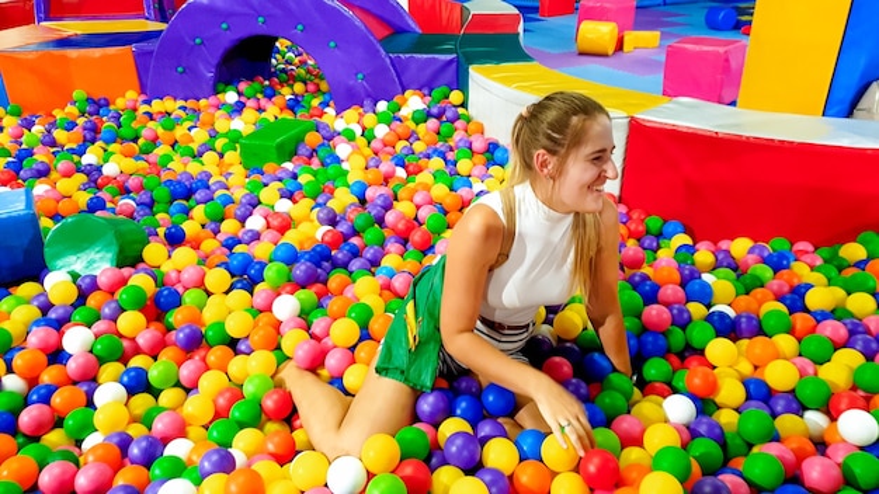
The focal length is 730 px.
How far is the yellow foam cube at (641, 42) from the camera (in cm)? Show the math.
Endpoints: (622, 41), (660, 42)
Real size ≈ 25.0 cm
Size in the image = √((660 - 622)² + (42 - 41)²) = 38 px
Distance = focal length · real size / size in the image = 730 · 25.0 / 38 = 480.3 cm
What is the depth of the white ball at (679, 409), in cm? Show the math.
Endpoints: (663, 409), (696, 409)
Real size ≈ 6.4 cm
Size in the image = 696 - 663 = 33 px
Distance = focal length · real size / size in the image = 730 · 6.4 / 33 = 141.6 cm
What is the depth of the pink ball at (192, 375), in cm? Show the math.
Endpoints: (199, 359), (183, 386)
Real size ≈ 6.8 cm
Size in the image = √((199 - 183)² + (386 - 359)²) = 31 px
Distance = focal length · real size / size in the image = 730 · 6.8 / 31 = 160.1 cm
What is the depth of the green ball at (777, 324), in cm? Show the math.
Endpoints: (760, 322), (791, 322)
Real size ≈ 7.1 cm
Size in the image = 791 - 760 = 31 px
Distance = focal length · real size / size in the image = 730 · 7.1 / 31 = 167.2 cm
